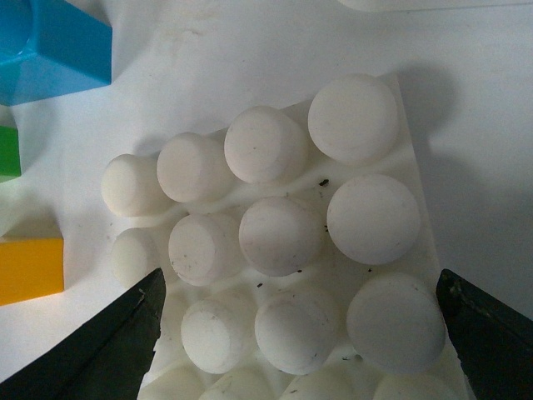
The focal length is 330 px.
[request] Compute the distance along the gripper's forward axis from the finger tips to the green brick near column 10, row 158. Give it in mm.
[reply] 121 mm.
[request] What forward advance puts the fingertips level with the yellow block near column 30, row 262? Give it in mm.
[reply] 65 mm.
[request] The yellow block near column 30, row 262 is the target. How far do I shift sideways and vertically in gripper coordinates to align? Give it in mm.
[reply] Left 139 mm, down 49 mm.
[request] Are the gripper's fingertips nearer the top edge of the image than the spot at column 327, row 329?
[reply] Yes.
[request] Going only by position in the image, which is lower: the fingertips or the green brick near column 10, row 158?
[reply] The fingertips.
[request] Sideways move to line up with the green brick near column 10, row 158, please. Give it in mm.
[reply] Left 173 mm.
